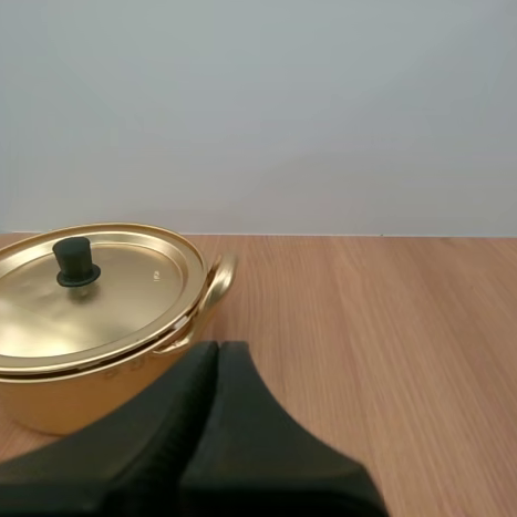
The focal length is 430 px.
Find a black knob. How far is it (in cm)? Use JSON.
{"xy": [75, 261], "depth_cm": 27.4}
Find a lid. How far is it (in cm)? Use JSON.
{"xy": [51, 311], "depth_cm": 25.8}
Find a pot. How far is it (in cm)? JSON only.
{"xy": [62, 390], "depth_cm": 23.2}
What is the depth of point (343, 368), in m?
0.317
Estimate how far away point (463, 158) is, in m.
0.456
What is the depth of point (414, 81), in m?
0.417
